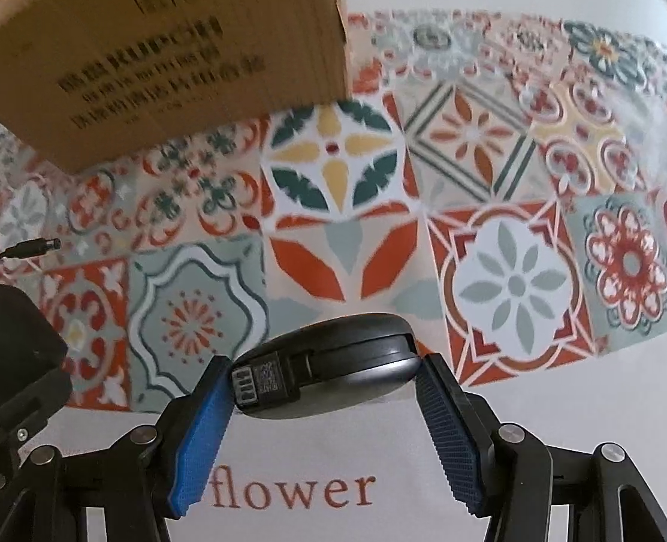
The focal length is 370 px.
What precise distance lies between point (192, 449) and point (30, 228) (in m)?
0.286

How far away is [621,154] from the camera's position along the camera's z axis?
20.4 centimetres

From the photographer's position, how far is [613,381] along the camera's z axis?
0.548ft

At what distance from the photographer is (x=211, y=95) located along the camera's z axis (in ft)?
0.656

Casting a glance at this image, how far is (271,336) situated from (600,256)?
0.674ft

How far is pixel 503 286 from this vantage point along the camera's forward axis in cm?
18.9

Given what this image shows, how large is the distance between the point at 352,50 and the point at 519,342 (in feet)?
0.764

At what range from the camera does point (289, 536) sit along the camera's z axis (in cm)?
16.3

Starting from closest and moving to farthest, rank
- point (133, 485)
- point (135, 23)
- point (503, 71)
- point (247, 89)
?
point (133, 485) → point (135, 23) → point (247, 89) → point (503, 71)

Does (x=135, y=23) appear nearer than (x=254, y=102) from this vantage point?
Yes

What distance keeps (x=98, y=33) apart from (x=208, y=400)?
0.590ft

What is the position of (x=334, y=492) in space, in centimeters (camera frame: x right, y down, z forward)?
(0.1, 11.6, 16.9)

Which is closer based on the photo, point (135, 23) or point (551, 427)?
point (135, 23)

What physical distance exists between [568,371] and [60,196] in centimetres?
38.1

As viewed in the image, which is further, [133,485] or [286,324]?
[286,324]

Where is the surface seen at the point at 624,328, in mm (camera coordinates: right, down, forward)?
(180, 36, 174)

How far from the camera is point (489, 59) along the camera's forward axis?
9.25 inches

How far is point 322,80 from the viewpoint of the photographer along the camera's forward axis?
0.207 metres

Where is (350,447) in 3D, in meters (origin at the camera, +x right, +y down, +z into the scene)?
(0.009, 0.091, 0.175)

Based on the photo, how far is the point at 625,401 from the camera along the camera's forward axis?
0.532 feet

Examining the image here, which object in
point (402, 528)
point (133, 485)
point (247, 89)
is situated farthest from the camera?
point (247, 89)

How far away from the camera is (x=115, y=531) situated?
0.045 metres

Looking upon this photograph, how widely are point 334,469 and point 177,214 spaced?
178mm
